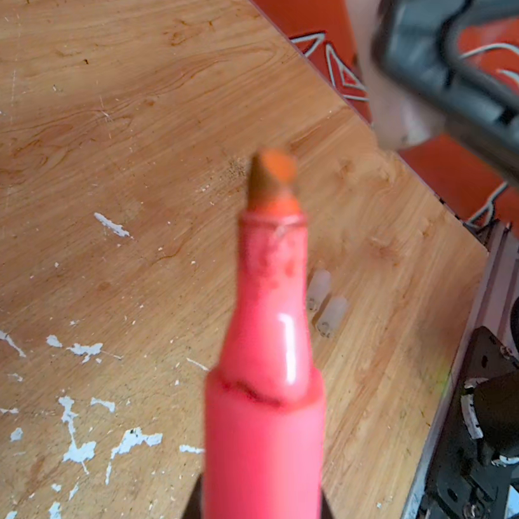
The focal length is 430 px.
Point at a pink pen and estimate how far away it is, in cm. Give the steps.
Location: (264, 401)
Opposite edges: (205, 396), (324, 399)
Span in the image = √((324 - 205)² + (399 - 396)²) = 119 px
Real span ≈ 1.4 cm
Depth = focal length · real span / span in the image = 430 · 1.4 / 119 = 5.1 cm
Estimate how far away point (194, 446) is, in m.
0.272
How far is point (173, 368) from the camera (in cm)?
28.9
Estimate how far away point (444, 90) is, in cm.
8.8
